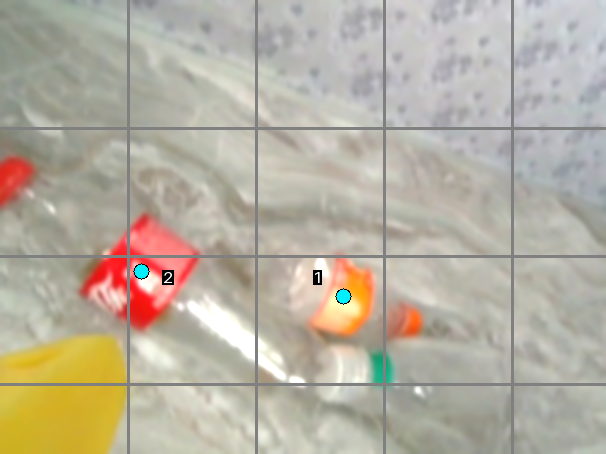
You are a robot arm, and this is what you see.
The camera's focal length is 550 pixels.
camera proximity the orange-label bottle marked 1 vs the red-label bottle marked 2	The red-label bottle.
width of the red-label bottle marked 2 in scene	4.7cm.
